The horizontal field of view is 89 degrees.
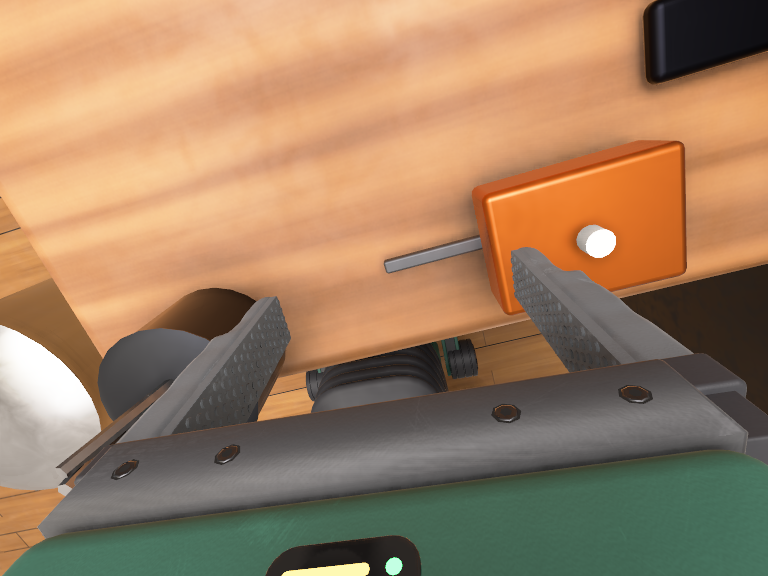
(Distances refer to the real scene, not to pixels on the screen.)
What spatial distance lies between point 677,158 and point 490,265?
0.369 feet

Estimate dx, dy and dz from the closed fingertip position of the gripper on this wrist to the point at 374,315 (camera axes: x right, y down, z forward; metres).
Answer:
(-0.013, 0.017, 0.118)

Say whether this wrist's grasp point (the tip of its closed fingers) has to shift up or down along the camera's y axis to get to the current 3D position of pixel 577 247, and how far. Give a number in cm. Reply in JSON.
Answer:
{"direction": "up", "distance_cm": 2.8}

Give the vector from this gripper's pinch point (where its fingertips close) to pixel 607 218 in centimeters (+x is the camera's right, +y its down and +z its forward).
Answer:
(12.2, -4.4, 3.5)

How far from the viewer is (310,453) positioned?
0.219 ft

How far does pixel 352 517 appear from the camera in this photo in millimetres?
52

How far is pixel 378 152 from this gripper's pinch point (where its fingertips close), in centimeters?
12.0

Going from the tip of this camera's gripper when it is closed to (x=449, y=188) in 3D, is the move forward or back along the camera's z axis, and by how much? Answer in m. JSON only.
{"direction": "forward", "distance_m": 0.080}

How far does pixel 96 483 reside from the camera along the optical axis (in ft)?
0.23

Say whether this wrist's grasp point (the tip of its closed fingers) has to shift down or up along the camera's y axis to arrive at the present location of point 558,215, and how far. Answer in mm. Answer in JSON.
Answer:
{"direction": "up", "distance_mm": 45}

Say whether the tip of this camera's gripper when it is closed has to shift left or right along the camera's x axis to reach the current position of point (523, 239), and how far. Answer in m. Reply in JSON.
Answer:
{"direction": "right", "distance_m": 0.076}

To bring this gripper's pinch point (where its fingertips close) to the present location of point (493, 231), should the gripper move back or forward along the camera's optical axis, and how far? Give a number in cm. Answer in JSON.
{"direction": "forward", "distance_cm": 4.0}

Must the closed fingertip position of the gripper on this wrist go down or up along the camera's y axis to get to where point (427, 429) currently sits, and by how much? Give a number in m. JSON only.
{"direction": "down", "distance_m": 0.020}

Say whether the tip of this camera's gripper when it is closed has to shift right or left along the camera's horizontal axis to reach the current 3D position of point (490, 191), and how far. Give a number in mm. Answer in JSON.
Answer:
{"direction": "right", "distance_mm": 56}

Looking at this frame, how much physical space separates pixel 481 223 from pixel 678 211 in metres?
0.11

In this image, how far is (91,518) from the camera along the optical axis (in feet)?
0.21

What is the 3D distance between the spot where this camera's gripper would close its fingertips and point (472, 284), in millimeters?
122

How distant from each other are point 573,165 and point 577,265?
5.8 centimetres

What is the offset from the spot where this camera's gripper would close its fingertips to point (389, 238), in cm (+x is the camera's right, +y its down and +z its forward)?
(-0.1, -4.0, 9.5)

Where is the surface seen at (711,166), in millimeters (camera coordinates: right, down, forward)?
(215, -80, 255)
